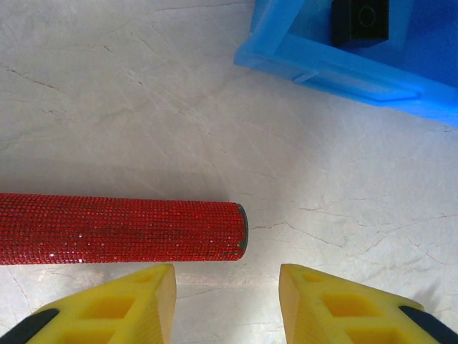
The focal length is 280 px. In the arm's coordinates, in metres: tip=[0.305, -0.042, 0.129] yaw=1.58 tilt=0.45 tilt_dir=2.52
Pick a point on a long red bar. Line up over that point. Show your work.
Long red bar: at (121, 227)
Going straight down, the gripper lands at: (190, 220)
Offset right in the image ~ -0.038 m
Offset up in the image ~ -0.001 m
Image right, in the arm's axes = (cos(yaw), sin(yaw)) = (cos(1.58), sin(1.58)) = (-0.009, 1.000)
Image up, in the arm's axes = (-sin(yaw), cos(yaw)) = (-1.000, -0.009)
Move = offset right * image right + offset up * image up = -0.038 * (-0.009, 1.000) + (-0.001) * (-1.000, -0.009) = (0.001, -0.038) m
New position = tip + move = (0.305, -0.042) + (0.001, -0.038) = (0.306, -0.080) m
Distance to move = sqrt(0.001**2 + (-0.038)**2) = 0.038 m
Already lined up (within 0.02 m)? 0.038 >= 0.02, so no
